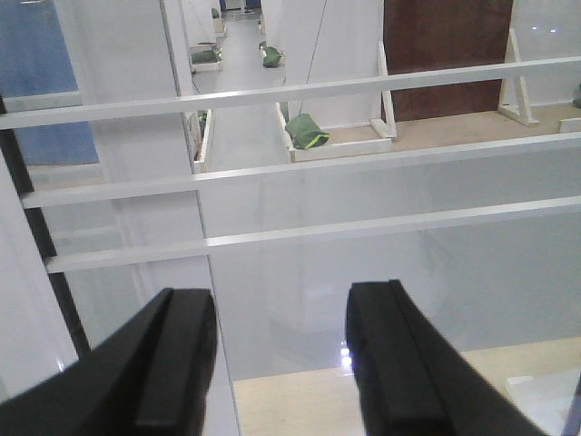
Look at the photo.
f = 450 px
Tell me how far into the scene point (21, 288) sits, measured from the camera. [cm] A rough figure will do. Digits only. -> 45
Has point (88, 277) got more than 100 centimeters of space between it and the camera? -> no
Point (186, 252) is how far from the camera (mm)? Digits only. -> 414
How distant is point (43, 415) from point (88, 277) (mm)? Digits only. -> 412
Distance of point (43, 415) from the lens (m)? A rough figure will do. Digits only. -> 0.07
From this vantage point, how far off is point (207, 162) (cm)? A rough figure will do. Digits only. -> 40
